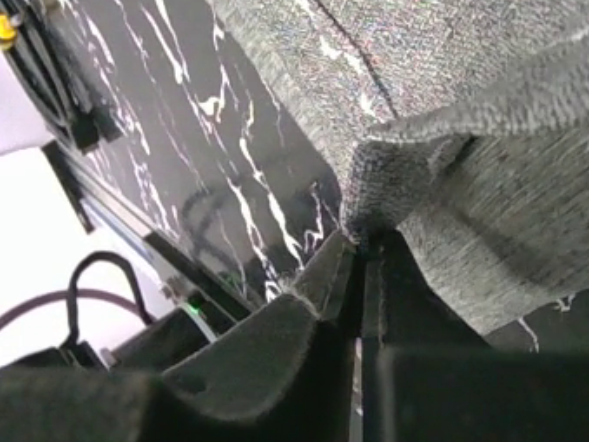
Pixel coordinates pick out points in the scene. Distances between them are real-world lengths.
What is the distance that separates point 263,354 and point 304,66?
99mm

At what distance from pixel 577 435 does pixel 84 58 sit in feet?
1.35

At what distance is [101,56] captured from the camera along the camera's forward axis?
37.7 centimetres

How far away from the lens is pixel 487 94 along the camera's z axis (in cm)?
12.9

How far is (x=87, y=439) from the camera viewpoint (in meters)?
0.04

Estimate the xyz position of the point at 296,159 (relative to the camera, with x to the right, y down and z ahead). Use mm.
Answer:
(1, -20, 245)

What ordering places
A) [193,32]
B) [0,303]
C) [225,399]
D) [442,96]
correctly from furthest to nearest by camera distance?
[0,303] > [193,32] > [442,96] > [225,399]

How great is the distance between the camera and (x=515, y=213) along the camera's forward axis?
14.0cm

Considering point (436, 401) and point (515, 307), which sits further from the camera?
point (515, 307)

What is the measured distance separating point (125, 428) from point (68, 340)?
16.81 inches

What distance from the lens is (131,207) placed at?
531 millimetres

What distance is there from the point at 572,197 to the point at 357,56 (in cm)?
5.6

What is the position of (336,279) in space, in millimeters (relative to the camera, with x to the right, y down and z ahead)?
(7, 9, 117)

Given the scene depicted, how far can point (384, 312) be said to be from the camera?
0.330 feet

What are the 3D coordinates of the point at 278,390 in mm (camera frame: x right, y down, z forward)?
(-1, 16, 74)

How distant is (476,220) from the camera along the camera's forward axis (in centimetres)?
15.0

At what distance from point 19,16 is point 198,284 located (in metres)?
0.19

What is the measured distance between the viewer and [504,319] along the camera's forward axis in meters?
0.17

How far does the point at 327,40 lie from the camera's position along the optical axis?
0.16 metres

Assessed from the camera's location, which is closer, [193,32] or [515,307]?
[515,307]

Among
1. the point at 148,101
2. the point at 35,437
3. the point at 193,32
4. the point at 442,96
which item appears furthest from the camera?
the point at 148,101

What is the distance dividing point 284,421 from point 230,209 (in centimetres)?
26.9

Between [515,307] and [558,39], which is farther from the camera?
[515,307]
